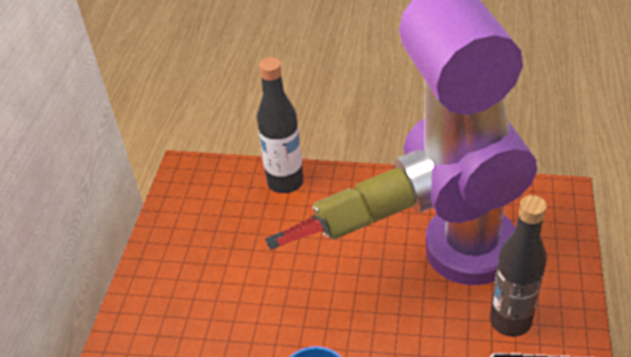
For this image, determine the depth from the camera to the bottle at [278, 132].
118.6 cm.
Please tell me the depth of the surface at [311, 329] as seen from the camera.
108.7 cm.
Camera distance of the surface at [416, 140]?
104.9 cm.
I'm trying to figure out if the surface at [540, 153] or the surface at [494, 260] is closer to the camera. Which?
The surface at [494, 260].
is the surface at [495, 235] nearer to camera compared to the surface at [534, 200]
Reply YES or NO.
NO.
